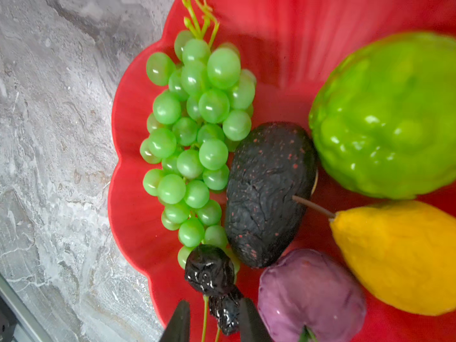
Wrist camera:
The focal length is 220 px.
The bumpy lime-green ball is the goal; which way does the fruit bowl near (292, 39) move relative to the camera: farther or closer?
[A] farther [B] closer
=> [B] closer
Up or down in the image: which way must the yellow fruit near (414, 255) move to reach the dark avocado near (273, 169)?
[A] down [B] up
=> [B] up
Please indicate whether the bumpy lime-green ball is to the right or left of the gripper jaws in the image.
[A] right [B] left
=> [A] right
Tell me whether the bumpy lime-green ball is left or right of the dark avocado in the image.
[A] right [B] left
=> [A] right
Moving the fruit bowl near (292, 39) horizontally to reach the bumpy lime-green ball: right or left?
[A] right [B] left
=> [A] right
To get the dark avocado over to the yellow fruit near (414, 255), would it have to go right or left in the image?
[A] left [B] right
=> [B] right
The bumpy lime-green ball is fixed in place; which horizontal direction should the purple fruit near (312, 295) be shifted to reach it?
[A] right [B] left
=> [A] right
